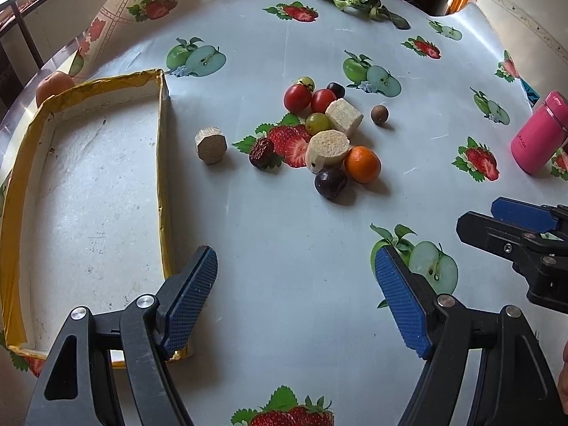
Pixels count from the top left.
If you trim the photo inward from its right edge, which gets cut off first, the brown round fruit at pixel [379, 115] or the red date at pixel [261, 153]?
The brown round fruit
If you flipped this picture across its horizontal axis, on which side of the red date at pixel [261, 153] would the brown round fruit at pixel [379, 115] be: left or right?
Right
